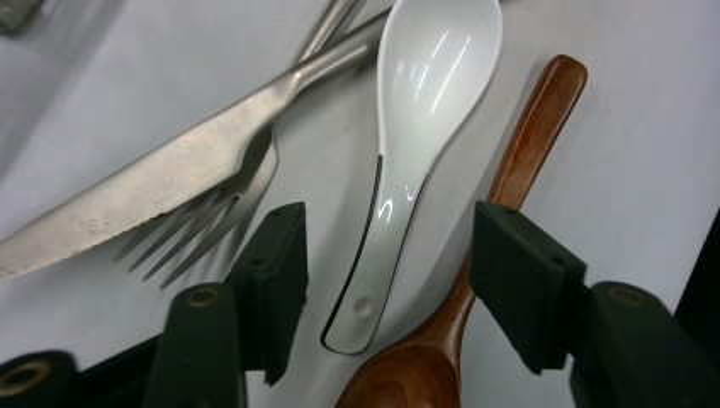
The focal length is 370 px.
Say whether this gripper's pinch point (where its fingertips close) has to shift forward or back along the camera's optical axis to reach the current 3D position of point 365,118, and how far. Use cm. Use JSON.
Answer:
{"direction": "forward", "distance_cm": 2.6}

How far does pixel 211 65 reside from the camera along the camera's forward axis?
13.7cm

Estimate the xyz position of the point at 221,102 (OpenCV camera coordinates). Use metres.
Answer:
(-0.051, -0.038, 0.137)

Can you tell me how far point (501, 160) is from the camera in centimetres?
13.7

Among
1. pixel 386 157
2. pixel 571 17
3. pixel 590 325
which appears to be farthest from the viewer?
pixel 571 17

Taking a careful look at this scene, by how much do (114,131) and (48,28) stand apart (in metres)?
0.046

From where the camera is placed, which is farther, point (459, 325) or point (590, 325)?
point (459, 325)

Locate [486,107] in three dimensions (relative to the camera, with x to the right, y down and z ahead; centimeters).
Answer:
(4.9, -3.7, 14.1)

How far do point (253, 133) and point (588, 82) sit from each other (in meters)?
0.130

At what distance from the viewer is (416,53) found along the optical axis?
126 millimetres

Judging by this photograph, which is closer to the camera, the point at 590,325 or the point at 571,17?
the point at 590,325

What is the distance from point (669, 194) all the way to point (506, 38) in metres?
0.088

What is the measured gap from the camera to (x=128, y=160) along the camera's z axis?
0.133 metres

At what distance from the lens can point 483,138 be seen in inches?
5.53

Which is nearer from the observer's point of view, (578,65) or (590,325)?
(590,325)

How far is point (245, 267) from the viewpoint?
0.070 m

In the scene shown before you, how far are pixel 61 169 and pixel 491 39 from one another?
0.160 meters

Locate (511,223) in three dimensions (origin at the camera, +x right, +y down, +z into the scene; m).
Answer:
(0.036, 0.004, 0.086)

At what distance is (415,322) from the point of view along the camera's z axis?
0.134m

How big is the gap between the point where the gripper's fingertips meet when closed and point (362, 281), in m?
0.022

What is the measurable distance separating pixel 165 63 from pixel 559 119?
5.83 inches

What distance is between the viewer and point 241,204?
0.132 meters

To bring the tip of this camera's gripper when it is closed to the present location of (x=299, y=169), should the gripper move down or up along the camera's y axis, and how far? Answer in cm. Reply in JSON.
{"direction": "up", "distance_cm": 2.1}

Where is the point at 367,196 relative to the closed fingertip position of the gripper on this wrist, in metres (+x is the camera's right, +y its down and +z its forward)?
(-0.007, -0.010, 0.024)

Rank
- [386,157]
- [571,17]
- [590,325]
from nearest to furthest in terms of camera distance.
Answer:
1. [590,325]
2. [386,157]
3. [571,17]

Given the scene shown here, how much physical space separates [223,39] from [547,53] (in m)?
0.126

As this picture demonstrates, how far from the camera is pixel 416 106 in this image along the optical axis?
128 millimetres
